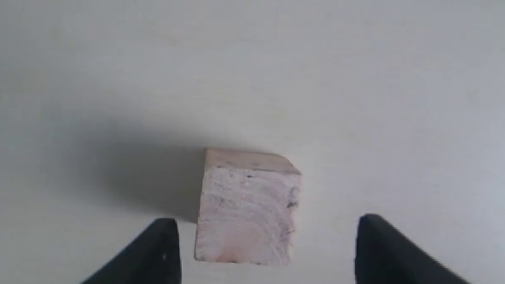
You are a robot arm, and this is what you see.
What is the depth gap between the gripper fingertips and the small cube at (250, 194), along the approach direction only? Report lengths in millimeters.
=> 41mm.
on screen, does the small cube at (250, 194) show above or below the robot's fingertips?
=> Above.
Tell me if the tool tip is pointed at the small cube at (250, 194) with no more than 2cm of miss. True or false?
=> True.
